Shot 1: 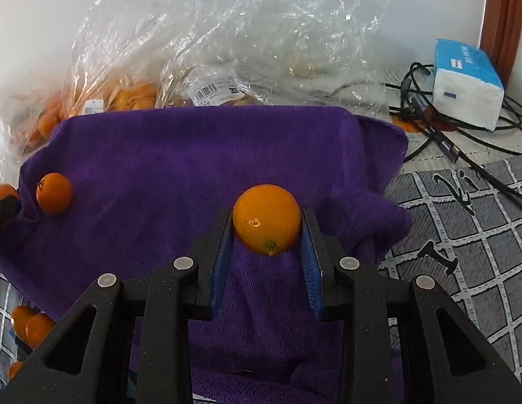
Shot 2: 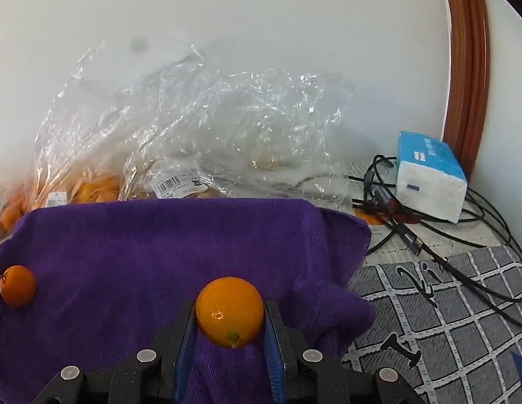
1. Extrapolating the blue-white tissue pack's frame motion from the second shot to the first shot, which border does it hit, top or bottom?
top
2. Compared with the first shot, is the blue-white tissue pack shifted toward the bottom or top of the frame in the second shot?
bottom
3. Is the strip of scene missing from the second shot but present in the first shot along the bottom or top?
bottom
